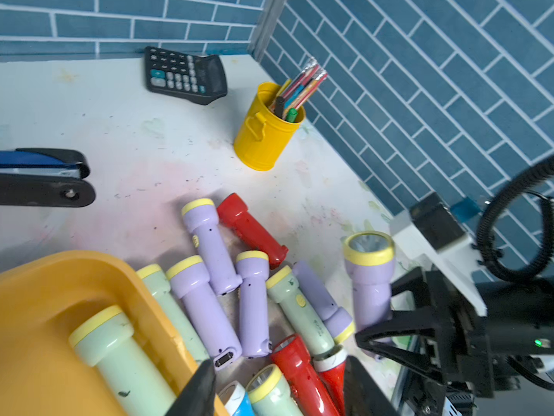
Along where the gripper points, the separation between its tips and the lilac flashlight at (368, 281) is 13.8 centimetres.
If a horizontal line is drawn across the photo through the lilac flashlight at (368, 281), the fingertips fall below it.
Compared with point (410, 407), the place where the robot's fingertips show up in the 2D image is higher.
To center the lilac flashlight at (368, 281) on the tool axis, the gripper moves 8.7 centimetres to the right and 8.5 centimetres down.
